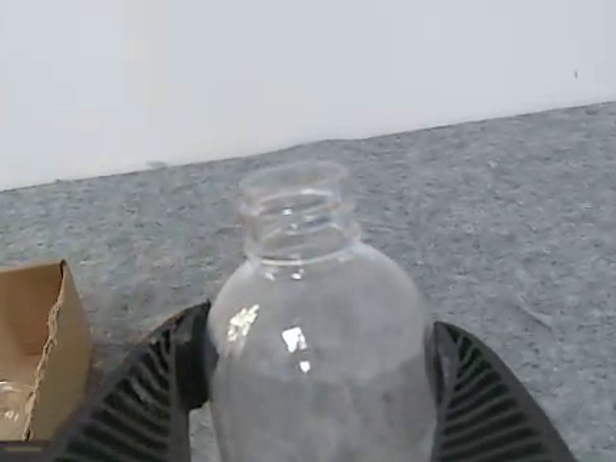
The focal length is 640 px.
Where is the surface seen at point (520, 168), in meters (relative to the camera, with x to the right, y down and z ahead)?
(0.147, -0.043, 0.438)

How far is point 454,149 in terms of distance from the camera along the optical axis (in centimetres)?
46.9

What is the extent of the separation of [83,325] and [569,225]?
27.3 cm

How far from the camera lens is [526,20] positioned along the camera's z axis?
1.535ft

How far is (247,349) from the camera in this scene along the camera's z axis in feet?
0.380

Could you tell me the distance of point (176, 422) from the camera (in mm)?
102

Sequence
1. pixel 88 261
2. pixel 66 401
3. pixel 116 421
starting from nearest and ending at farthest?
pixel 116 421 < pixel 66 401 < pixel 88 261

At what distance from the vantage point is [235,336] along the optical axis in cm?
11.8

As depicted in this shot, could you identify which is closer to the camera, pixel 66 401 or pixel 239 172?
pixel 66 401

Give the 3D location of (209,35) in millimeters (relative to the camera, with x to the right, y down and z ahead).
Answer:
(-68, -135, 444)

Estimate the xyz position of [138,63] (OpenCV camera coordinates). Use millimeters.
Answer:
(-117, -116, 449)

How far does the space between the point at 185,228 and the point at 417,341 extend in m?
0.315

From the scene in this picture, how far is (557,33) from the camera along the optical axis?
47.6 cm

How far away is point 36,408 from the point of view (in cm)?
24.1

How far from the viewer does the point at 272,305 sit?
4.58 inches

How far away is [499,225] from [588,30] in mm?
203

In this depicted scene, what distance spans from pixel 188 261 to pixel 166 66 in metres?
0.151

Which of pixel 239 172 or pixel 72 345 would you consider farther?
pixel 239 172

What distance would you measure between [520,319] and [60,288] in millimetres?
223

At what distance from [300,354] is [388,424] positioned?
0.021 meters

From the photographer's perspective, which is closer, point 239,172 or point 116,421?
point 116,421

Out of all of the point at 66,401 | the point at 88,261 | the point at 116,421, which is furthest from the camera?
the point at 88,261

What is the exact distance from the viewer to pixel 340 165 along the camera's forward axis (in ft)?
1.524
